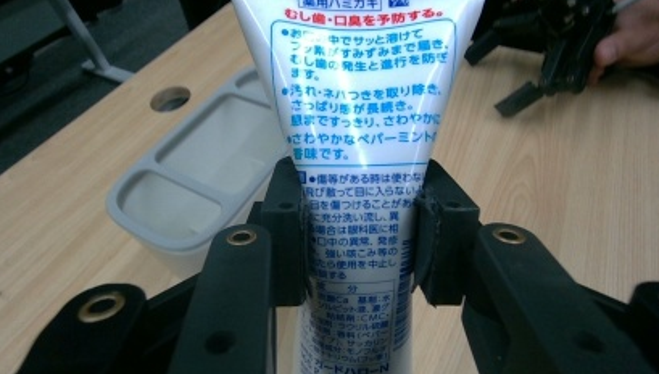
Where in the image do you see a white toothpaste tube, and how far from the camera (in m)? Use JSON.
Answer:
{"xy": [358, 115], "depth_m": 0.085}

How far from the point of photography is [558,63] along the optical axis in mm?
321

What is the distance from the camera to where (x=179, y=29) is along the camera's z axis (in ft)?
5.89

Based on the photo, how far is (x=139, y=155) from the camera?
1.222 ft

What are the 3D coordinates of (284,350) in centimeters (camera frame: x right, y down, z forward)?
(-3.1, 11.4, 24.2)

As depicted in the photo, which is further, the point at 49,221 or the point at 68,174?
the point at 68,174

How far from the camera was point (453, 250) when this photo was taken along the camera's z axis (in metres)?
0.08

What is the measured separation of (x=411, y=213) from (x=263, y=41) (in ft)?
0.18

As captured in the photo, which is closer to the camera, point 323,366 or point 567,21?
point 323,366

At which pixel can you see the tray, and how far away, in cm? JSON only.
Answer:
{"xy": [187, 187], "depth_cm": 19.0}

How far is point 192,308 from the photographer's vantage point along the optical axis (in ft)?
0.18

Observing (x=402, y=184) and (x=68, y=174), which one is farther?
(x=68, y=174)

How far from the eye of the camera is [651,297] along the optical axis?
6.0 centimetres

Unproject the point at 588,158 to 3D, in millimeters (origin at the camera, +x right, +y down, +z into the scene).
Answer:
(247, -27, 330)

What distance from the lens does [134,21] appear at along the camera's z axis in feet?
6.18

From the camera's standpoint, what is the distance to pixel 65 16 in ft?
4.48

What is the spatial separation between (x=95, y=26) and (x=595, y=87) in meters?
2.29

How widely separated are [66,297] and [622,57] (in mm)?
524

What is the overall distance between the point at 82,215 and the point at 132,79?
215 millimetres
